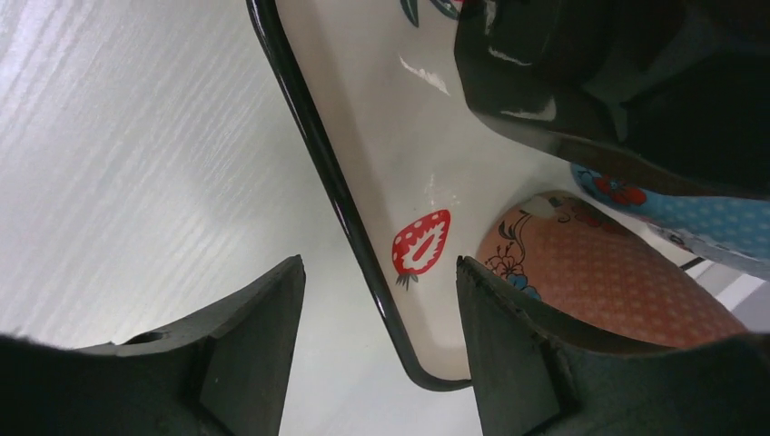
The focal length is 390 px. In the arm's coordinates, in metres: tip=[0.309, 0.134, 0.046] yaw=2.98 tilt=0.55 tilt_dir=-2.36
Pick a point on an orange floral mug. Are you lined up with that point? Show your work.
Orange floral mug: pixel (617, 282)
Where the gripper would land: (358, 231)
Error right in the picture ≈ 0.090 m
Error up in the picture ≈ -0.011 m
Picture right, in the arm's axes = (cos(yaw), sin(yaw)) = (cos(2.98), sin(2.98)) = (-0.987, 0.161)
Picture up, in the arm's axes = (-sin(yaw), cos(yaw)) = (-0.161, -0.987)
Move = error right × picture right + error up × picture up = 0.090 × (-0.987, 0.161) + (-0.011) × (-0.161, -0.987) = (-0.087, 0.025) m
Target = tip + move = (0.309, 0.134) + (-0.087, 0.025) = (0.222, 0.159) m
Distance to move = √((-0.087)² + 0.025²) = 0.091 m
Lined up (within 0.02 m)? 0.091 ≥ 0.02, so no
